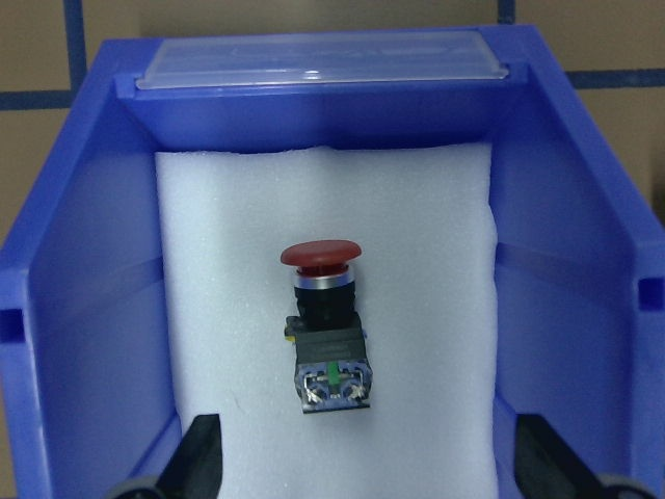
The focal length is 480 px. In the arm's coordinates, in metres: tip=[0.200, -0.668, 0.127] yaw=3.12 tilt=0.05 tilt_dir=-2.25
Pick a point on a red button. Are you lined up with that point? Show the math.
Red button: at (324, 322)
Spot straight below the gripper: (357, 361)
Gap right in the image ≈ -0.015 m
Gap up in the image ≈ 0.019 m
Image right, in the arm's axes = (cos(yaw), sin(yaw)) = (cos(3.12), sin(3.12)) = (-1.000, 0.022)
Image up, in the arm's axes = (-sin(yaw), cos(yaw)) = (-0.022, -1.000)
Move = gap right * image right + gap up * image up = -0.015 * (-1.000, 0.022) + 0.019 * (-0.022, -1.000) = (0.015, -0.019) m
New position = tip + move = (0.200, -0.668) + (0.015, -0.019) = (0.215, -0.687) m
Distance to move = sqrt(0.015^2 + (-0.019)^2) = 0.024 m
Lined up (within 0.02 m)? 0.024 >= 0.02, so no
